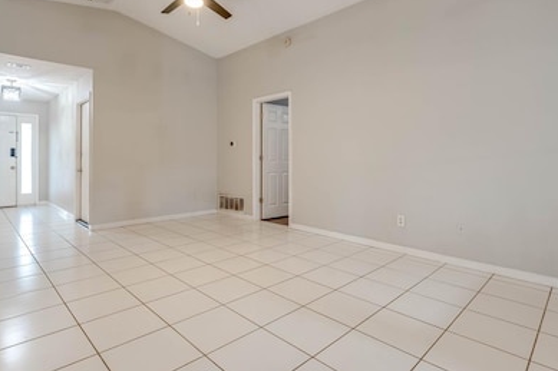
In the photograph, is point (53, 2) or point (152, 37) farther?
point (152, 37)

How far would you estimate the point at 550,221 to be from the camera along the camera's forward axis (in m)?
2.88

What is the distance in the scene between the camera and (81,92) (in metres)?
5.29

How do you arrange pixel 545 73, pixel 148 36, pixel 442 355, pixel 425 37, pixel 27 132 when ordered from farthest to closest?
pixel 27 132, pixel 148 36, pixel 425 37, pixel 545 73, pixel 442 355

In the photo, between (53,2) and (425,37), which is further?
(53,2)

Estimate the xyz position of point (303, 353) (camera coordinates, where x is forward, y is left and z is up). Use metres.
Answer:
(1.94, -0.13, -0.93)

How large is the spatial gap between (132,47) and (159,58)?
0.46m

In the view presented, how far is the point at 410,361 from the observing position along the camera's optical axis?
1881 millimetres

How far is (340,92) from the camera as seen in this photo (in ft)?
14.1

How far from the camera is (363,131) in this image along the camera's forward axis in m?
4.10

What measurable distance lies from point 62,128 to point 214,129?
3042 mm

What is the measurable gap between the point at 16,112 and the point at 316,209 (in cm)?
702

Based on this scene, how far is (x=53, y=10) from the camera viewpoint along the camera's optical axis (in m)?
4.29

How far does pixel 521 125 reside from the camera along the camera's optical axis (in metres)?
2.95

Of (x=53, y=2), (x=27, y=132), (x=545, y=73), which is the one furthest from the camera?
(x=27, y=132)

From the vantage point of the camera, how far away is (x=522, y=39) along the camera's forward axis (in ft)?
9.44

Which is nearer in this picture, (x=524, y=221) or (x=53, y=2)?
(x=524, y=221)

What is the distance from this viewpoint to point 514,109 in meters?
2.98

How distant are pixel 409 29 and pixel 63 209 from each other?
265 inches

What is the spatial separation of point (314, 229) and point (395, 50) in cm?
259

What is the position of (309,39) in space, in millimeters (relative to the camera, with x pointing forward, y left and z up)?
(4634, -433, 2148)

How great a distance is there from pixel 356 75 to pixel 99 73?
12.4 ft

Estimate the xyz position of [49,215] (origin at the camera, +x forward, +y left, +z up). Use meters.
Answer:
(6.27, 4.39, -0.54)
